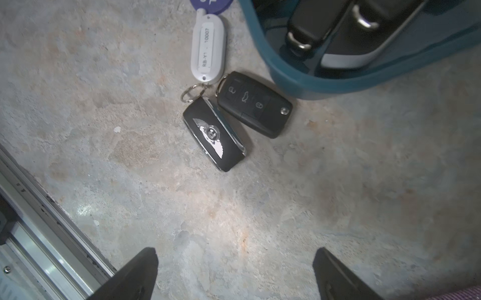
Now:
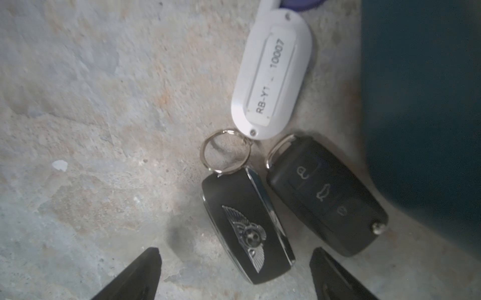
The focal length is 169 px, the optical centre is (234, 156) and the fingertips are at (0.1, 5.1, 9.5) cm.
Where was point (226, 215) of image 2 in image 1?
[195, 123]
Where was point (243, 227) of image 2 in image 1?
[206, 128]
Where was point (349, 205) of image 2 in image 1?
[263, 101]
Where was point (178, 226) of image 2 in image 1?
[179, 151]
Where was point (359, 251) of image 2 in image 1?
[281, 131]
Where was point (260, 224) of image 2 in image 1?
[214, 124]
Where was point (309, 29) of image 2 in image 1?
[220, 19]
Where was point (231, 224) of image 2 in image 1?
[199, 128]
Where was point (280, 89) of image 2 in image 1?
[212, 51]
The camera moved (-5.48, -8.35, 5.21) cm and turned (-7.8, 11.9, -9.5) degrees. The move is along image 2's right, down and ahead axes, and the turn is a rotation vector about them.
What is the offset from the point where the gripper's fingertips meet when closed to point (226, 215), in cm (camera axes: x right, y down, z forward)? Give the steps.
In image 1: (195, 123)
Lens distortion: small
With the camera's turn undone = (195, 123) rotated by (7.8, -11.9, 9.5) degrees = (162, 85)
Disparity in y = 85 - 215 = -130 px
Pixels from centre = 85 - 156 = -71 px
Depth = (focal length · move down - pixels from centre · move ahead) / disparity = (169 · (-8.35) - (-71) · 5.21) / (-130) = (-1411.15 - (-369.91)) / (-130) = -1041.24 / (-130) = 8.0 cm
Right of the camera ≈ -0.4 cm
Down from the camera ≈ 2.6 cm
From the fingertips = (right, down, depth) - fingertips = (-0.4, 2.6, 8.0) - (0.1, 5.1, 9.5) = (-0.5, -2.5, -1.5) cm
Between the fingers? no
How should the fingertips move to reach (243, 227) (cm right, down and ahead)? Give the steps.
In image 1: (206, 128)
Lens distortion: small
With the camera's turn undone = (206, 128) rotated by (7.8, -11.9, 9.5) degrees = (174, 94)
Disparity in y = 94 - 227 = -133 px
Pixels from centre = 94 - 156 = -62 px
Depth = (focal length · move down - pixels from centre · move ahead) / disparity = (169 · (-8.35) - (-62) · 5.21) / (-133) = (-1411.15 - (-323.02)) / (-133) = -1088.13 / (-133) = 8.2 cm
Right of the camera ≈ 0.5 cm
Down from the camera ≈ 3.2 cm
From the fingertips = (right, down, depth) - fingertips = (0.5, 3.2, 8.2) - (0.1, 5.1, 9.5) = (0.4, -1.9, -1.3) cm
Between the fingers? no
